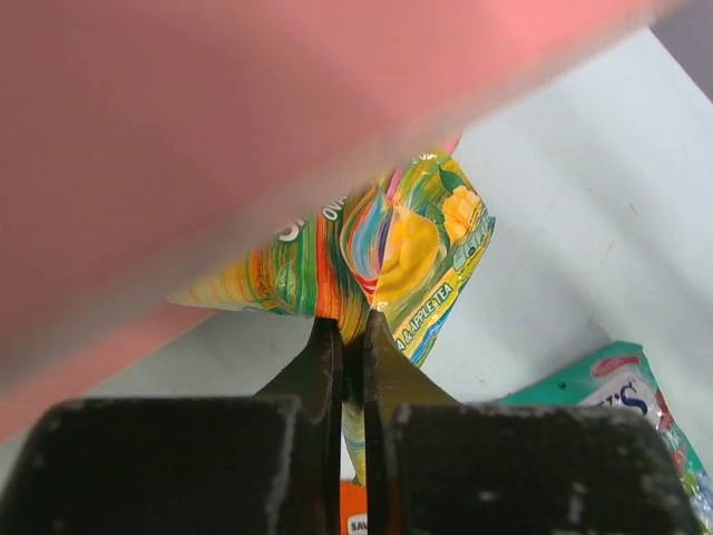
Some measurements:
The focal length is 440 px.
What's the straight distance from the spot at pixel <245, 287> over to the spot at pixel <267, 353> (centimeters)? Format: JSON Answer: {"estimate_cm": 9.5}
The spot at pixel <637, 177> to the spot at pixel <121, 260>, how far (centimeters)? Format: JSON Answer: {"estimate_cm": 35.8}
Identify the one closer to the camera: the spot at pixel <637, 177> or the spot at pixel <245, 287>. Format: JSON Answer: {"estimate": "spot at pixel <245, 287>"}
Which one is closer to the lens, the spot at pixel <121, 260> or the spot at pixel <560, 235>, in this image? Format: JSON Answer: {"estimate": "spot at pixel <121, 260>"}
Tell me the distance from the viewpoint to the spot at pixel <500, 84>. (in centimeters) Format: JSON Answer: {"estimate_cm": 29.8}
